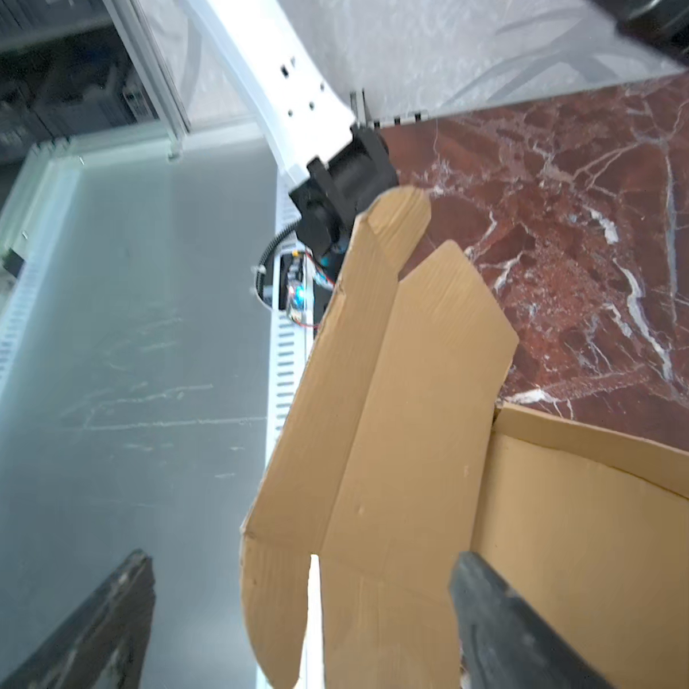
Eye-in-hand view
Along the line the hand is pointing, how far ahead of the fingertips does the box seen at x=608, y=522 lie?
15.0 cm
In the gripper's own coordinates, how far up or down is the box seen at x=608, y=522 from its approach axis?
16.5 cm down
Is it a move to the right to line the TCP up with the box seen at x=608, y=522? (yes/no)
yes
